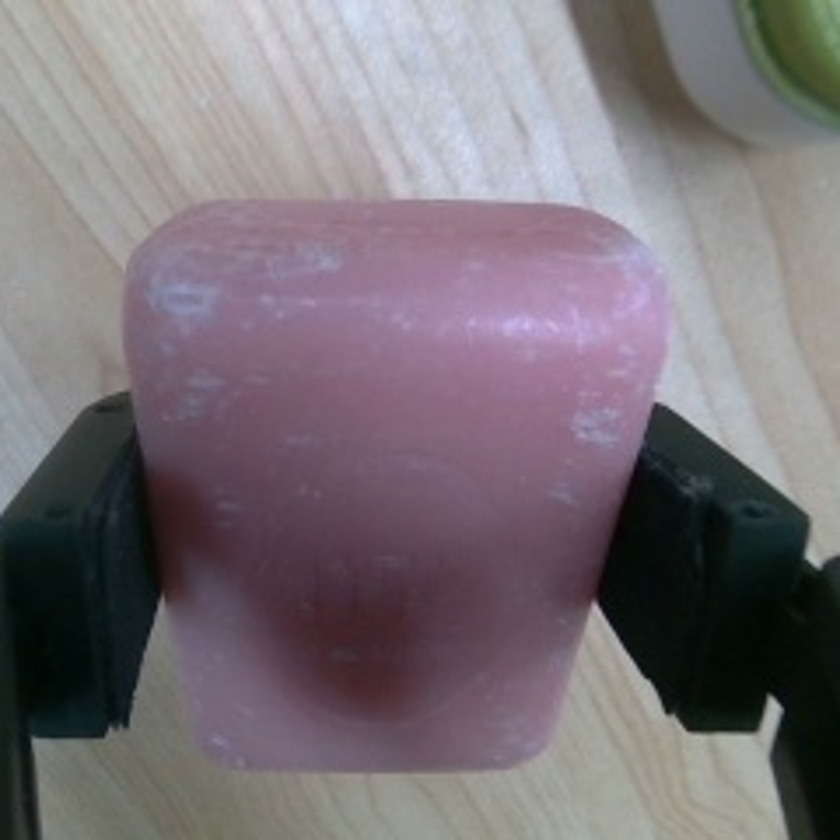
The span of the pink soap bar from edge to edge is 1.8 in.
